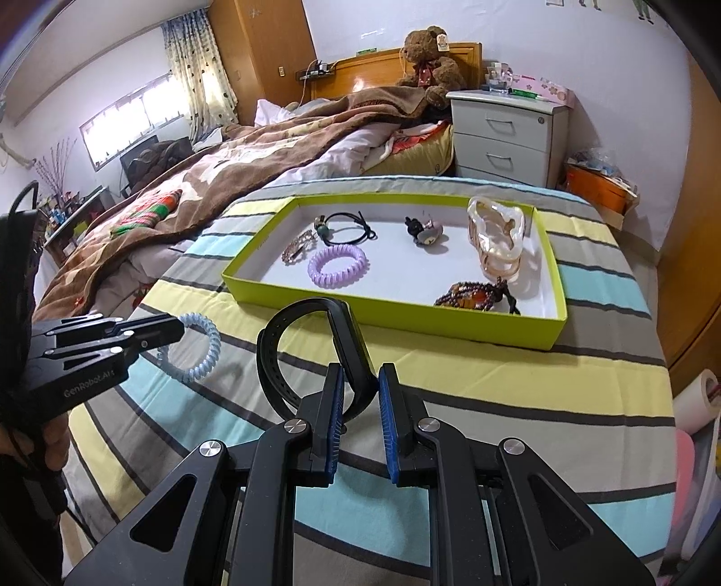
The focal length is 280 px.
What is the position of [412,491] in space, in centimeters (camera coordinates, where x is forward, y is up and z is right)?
(12.1, -10.0, 2.9)

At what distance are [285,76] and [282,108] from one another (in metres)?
0.396

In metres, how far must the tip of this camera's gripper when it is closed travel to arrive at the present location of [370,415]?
0.043

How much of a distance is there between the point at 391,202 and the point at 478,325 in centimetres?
17.7

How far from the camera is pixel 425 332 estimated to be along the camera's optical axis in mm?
187

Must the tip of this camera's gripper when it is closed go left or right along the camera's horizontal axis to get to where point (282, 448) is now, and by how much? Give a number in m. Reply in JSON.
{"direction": "left", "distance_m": 0.022}

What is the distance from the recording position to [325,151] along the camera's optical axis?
726mm

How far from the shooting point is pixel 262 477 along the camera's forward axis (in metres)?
0.055

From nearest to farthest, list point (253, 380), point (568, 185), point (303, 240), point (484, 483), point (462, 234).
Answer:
point (484, 483)
point (253, 380)
point (462, 234)
point (303, 240)
point (568, 185)

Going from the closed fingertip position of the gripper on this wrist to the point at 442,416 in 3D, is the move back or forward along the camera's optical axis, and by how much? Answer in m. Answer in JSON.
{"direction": "forward", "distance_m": 0.019}

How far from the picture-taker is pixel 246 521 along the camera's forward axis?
0.136ft

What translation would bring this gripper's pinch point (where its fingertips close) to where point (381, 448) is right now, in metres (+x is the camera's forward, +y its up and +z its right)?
(0.013, -0.046, 0.012)

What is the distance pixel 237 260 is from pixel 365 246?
0.416 ft

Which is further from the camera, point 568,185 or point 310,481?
point 568,185

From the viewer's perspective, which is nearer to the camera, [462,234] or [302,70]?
[462,234]

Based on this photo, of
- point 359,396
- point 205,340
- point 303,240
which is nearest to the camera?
point 359,396

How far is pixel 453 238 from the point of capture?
256mm

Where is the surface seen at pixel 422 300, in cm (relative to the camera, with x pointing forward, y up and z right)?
(20.9, 0.2, 4.9)

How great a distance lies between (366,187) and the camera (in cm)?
37.4

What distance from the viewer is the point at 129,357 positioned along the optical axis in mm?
120

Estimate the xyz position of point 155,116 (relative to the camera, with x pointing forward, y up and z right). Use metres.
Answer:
(1.604, 1.731, -1.893)

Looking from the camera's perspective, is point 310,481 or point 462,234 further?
point 462,234

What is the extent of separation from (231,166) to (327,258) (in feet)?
2.497

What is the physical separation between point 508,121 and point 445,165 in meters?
0.321

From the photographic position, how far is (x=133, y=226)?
0.603 meters

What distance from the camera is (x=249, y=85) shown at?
160.3cm

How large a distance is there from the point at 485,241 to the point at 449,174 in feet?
3.244
